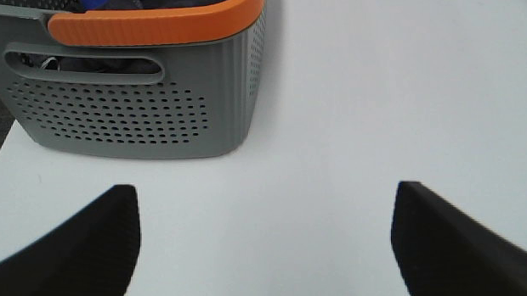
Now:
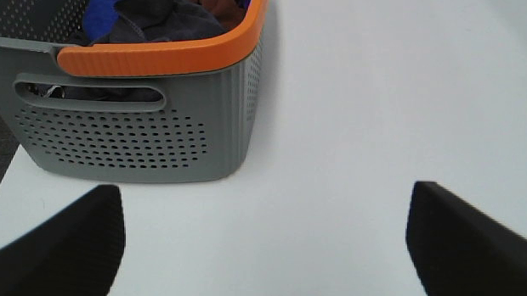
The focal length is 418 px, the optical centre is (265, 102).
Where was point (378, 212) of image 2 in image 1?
[384, 190]
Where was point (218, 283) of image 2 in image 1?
[220, 261]
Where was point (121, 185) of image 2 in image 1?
[121, 162]
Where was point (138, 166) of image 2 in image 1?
[138, 142]
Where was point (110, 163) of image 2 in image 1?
[108, 138]
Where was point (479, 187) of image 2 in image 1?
[489, 165]
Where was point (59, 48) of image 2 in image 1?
[50, 15]
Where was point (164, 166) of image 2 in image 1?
[164, 142]
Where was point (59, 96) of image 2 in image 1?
[55, 68]
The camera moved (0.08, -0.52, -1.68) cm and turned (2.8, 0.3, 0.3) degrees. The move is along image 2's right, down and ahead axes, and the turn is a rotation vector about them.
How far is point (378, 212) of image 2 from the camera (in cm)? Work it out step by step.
In image 1: (384, 190)
Lens distortion: small
Without the rotation = (384, 190) rotated by (-2.8, -0.3, -0.3) degrees = (384, 211)
Parallax in x = 384 - 378 = 6 px, too small to triangulate
Depth by eye ≈ 42.8 cm
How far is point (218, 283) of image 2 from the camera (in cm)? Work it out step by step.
In image 1: (220, 261)
Lens distortion: small
Without the rotation = (220, 261) rotated by (-2.8, -0.3, -0.3) degrees = (218, 285)
Parallax in y = 285 - 283 = 2 px, too small to triangulate
Depth by eye ≈ 37.5 cm
